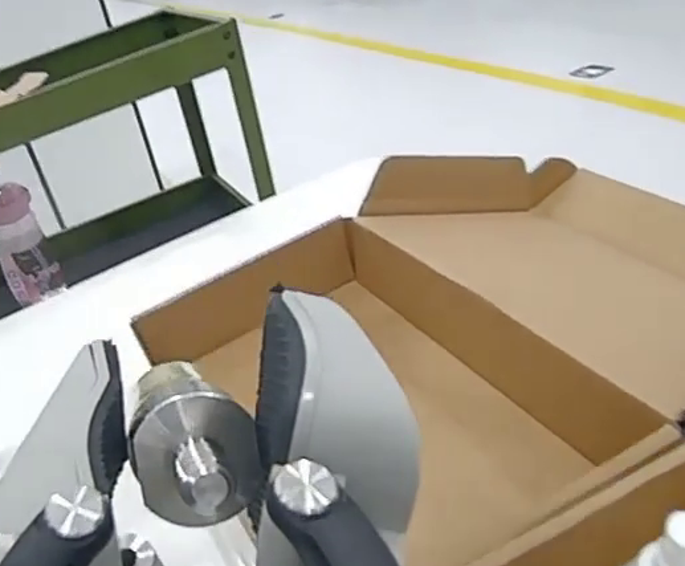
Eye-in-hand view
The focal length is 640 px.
* **farther from camera (the spot at pixel (x=607, y=16) vs the spot at pixel (x=493, y=166)):** The spot at pixel (x=607, y=16)
* **closer to viewer the spot at pixel (x=145, y=369) vs the spot at pixel (x=68, y=157):** The spot at pixel (x=145, y=369)
* **depth of the spot at pixel (x=296, y=47):** 382 cm
* **sensor-to-spot at pixel (x=435, y=526) distance:** 38 cm
* **true distance the spot at pixel (x=607, y=16) to the spot at pixel (x=239, y=166):** 181 cm
* **the spot at pixel (x=239, y=166) z distance from camera:** 256 cm
